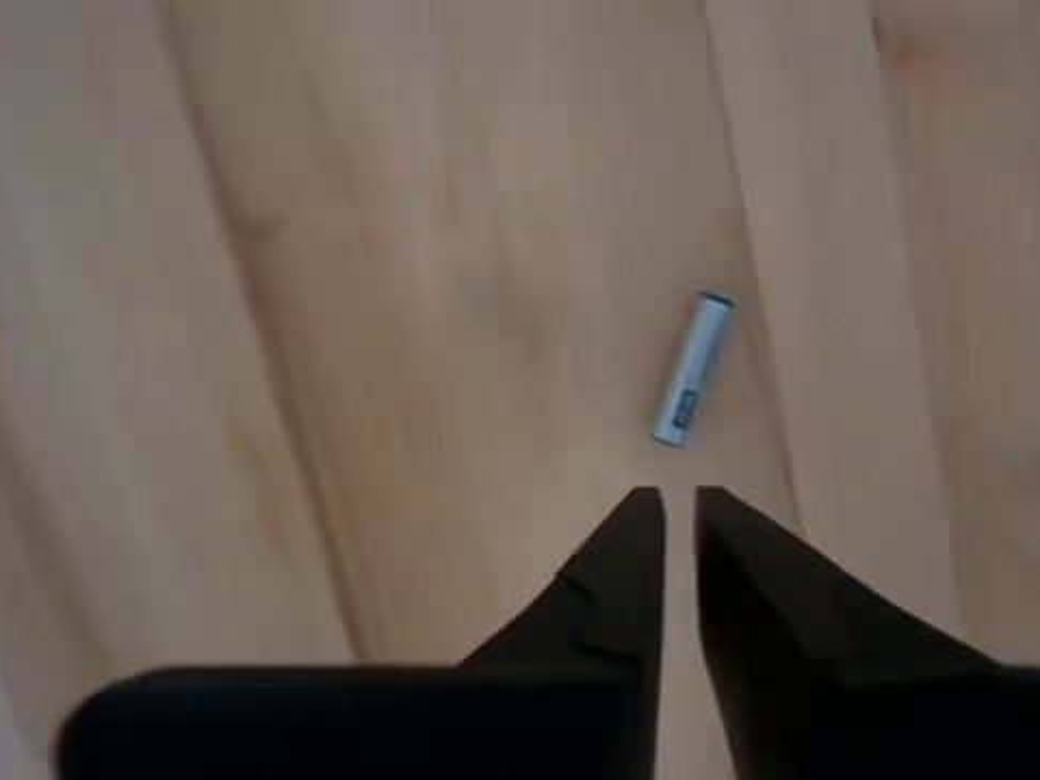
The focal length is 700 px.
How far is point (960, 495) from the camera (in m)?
0.22
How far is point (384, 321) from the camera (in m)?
0.19
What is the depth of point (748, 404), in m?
0.20
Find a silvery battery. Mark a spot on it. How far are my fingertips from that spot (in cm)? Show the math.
Where the fingertips would meet: at (672, 519), depth ≈ 11.0 cm
Silvery battery: at (692, 371), depth ≈ 19.7 cm
Ahead = object depth - fingertip depth = 19.7 - 11.0 = 8.7 cm
Right of the fingertips ≈ 1.4 cm
Down from the fingertips ≈ -2.6 cm
Distance = sqrt(ahead^2 + right^2 + down^2) = sqrt(8.7^2 + 1.4^2 + (-2.6)^2) = 9.2 cm
